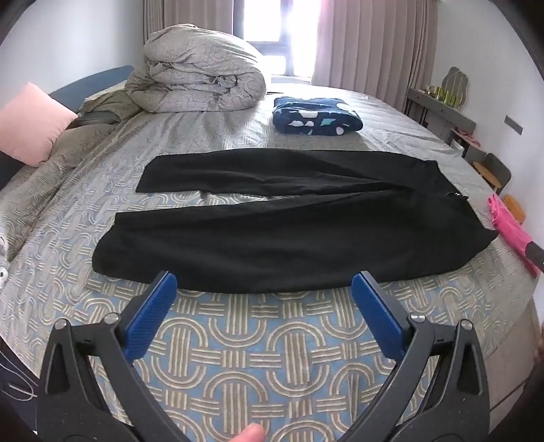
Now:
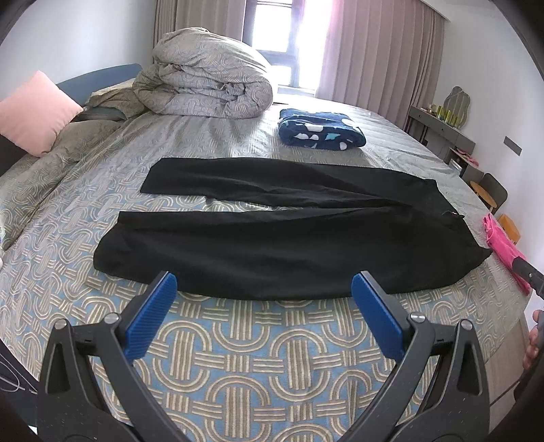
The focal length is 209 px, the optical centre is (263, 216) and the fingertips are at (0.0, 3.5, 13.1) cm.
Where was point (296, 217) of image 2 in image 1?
[293, 205]
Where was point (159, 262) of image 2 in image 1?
[155, 259]
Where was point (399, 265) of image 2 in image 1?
[402, 251]
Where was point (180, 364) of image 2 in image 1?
[178, 361]
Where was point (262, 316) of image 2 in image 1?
[259, 310]
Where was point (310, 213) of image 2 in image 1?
[307, 201]
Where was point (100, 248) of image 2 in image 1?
[98, 250]
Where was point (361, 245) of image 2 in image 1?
[361, 232]
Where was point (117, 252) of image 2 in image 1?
[114, 252]
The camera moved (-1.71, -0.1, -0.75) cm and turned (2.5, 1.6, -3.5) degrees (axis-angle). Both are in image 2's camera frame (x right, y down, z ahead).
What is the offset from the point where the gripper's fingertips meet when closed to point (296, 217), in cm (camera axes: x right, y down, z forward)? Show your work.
Same point in image 1: (293, 205)
Lens distortion: small
Corrected for the turn = (293, 205) rotated by (-2.5, -1.6, 3.5) degrees = (287, 216)
Shift in x = 287 - 296 = -9 px, too small to triangulate
Depth ≈ 33.6 cm
Right of the camera = (x - centre x) * depth / focal length = (296 - 263) * 33.6 / 209 = 5.3 cm
Down from the camera = (y - centre y) * depth / focal length = (217 - 216) * 33.6 / 209 = 0.2 cm
Offset = (right, down, depth) - fingertips = (5.3, 0.2, 33.6) - (0.0, 3.5, 13.1) = (5.3, -3.3, 20.5) cm
Between the fingers? no
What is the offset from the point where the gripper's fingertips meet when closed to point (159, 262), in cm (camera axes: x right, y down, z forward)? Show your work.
Same point in image 1: (155, 259)
Lens distortion: too large to triangulate
Depth ≈ 25.4 cm
Right of the camera ≈ -14.1 cm
Down from the camera ≈ 6.2 cm
Offset = (right, down, depth) - fingertips = (-14.1, 6.2, 25.4) - (0.0, 3.5, 13.1) = (-14.1, 2.7, 12.3) cm
Between the fingers? no
